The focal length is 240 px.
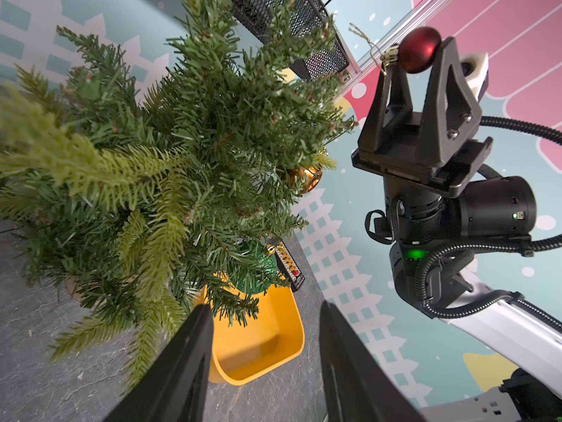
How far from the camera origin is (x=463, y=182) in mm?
206

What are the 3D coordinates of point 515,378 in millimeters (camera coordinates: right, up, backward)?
(246, -166, -276)

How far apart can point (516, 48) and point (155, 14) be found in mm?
809

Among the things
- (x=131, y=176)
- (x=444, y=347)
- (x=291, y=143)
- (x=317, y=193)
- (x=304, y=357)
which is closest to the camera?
(x=131, y=176)

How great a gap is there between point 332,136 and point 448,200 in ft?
0.507

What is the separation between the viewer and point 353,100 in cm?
80.2

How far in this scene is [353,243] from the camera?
2.624 ft

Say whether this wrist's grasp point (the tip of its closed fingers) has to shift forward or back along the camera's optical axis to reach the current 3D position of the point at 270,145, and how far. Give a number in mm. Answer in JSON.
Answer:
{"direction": "forward", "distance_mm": 51}

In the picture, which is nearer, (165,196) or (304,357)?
(165,196)

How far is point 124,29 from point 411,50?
1.520 ft

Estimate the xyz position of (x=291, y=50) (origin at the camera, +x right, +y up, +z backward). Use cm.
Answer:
(0.6, 10.0, -15.5)

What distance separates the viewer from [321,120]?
178 millimetres

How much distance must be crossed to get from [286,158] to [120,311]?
14.3 cm

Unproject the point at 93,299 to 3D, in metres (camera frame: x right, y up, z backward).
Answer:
(-0.130, -0.057, -0.154)

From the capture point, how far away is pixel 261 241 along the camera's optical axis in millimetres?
243

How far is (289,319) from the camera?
0.541 metres

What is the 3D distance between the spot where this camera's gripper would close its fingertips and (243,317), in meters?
0.118

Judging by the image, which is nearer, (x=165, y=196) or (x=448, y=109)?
(x=165, y=196)

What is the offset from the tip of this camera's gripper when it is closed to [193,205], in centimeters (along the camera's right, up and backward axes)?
(-4.1, 5.1, -3.0)

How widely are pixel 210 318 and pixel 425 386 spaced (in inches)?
33.09

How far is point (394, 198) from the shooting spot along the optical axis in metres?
0.263

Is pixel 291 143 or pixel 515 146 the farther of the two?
pixel 515 146

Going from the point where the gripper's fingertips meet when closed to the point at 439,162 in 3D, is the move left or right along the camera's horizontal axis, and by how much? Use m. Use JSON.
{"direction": "right", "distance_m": 0.131}

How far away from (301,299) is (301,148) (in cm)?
63.1

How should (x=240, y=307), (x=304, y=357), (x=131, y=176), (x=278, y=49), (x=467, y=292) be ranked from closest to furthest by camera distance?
(x=131, y=176) < (x=278, y=49) < (x=240, y=307) < (x=467, y=292) < (x=304, y=357)

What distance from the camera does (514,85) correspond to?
0.603 meters

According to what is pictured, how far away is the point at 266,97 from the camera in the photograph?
137 millimetres
